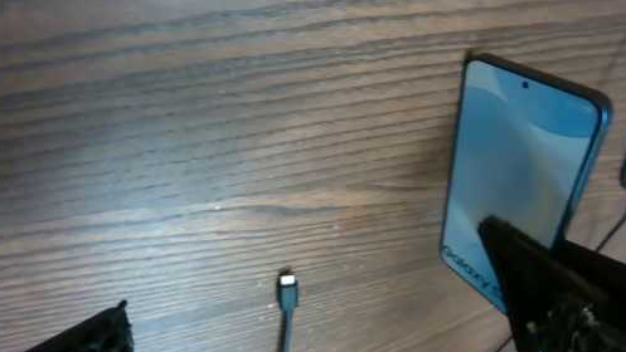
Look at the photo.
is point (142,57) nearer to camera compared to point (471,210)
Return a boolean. True
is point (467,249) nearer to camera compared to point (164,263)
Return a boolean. False
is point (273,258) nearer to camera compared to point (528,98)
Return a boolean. False
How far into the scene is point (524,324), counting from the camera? 22.2 cm
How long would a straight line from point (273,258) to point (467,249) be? 13.1 cm
